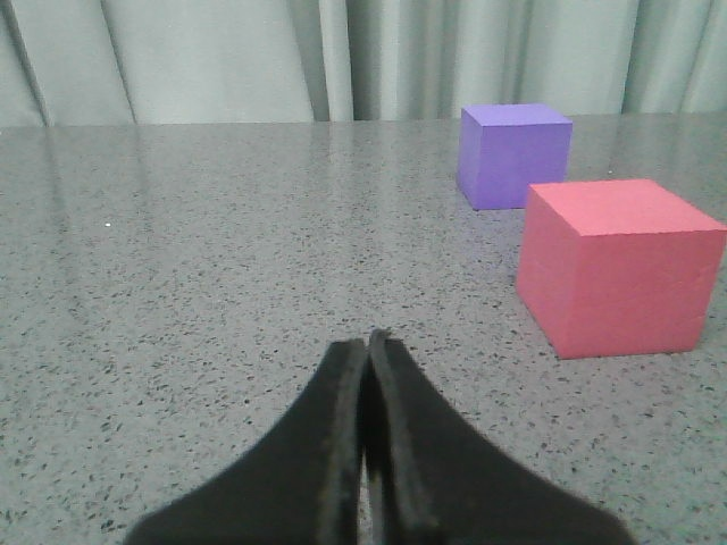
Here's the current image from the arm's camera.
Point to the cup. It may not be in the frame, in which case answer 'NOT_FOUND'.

NOT_FOUND

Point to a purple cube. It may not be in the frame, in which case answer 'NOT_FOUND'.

(514, 152)

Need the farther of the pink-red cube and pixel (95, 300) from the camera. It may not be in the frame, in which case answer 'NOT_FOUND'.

pixel (95, 300)

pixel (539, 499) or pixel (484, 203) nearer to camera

pixel (539, 499)

